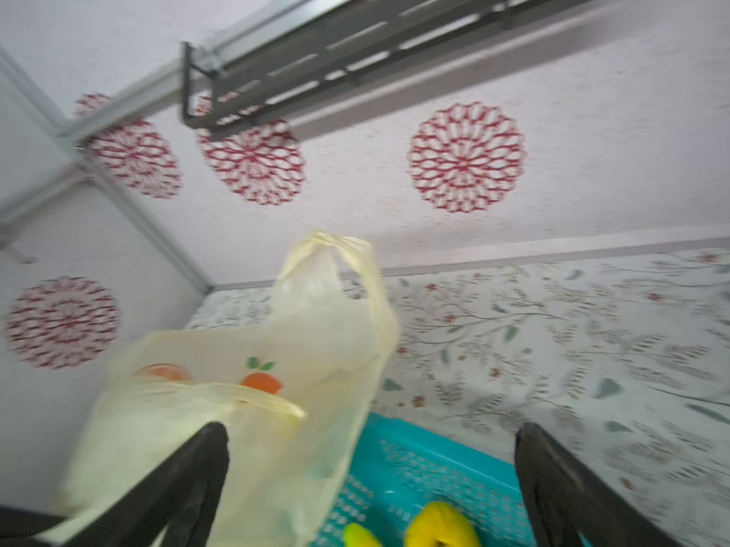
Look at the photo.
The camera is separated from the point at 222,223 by 70 centimeters.
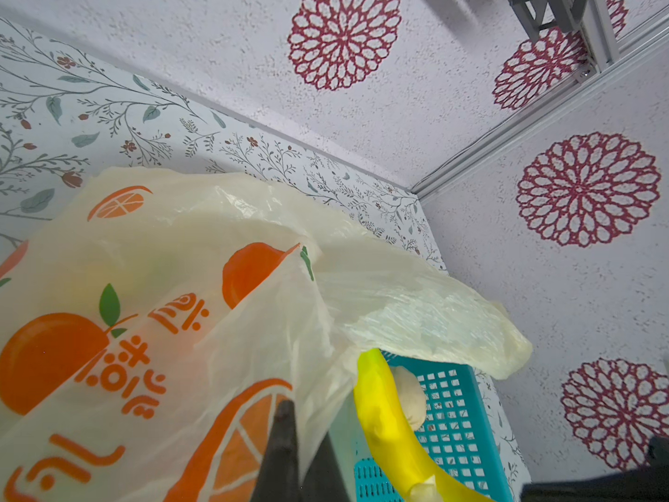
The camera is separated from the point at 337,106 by 56 centimeters.
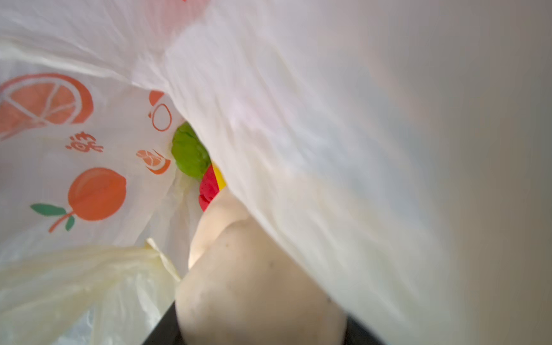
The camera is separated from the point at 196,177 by 26 centimeters.
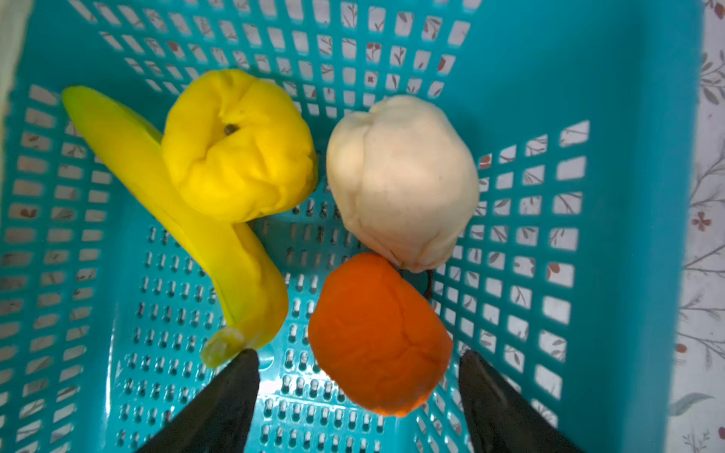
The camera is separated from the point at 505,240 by 10 centimeters.
